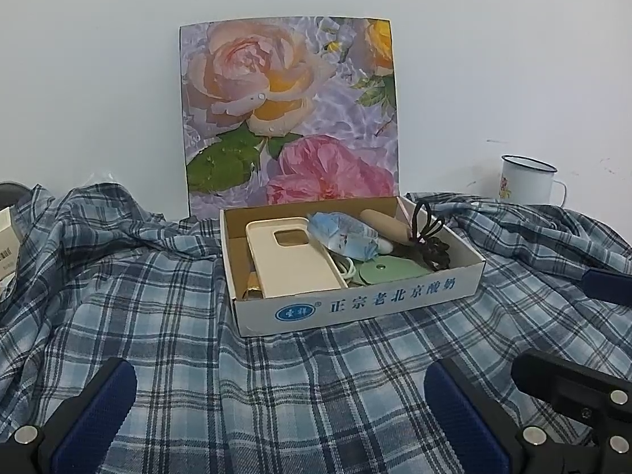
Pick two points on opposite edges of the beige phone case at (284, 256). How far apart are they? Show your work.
True size ≈ 7.4 cm
Opposite edges: (253, 261), (327, 251)
Size in pixels = √((327 - 253)² + (261 - 251)²) = 75 px
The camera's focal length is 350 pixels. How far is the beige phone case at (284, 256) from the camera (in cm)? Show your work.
Depth = focal length × true size / size in pixels = 350 × 7.4 / 75 = 34.5 cm
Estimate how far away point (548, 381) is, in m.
0.094
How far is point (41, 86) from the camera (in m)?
0.391
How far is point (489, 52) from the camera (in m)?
0.458
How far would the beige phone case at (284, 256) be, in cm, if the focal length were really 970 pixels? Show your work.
Depth = focal length × true size / size in pixels = 970 × 7.4 / 75 = 95.7 cm
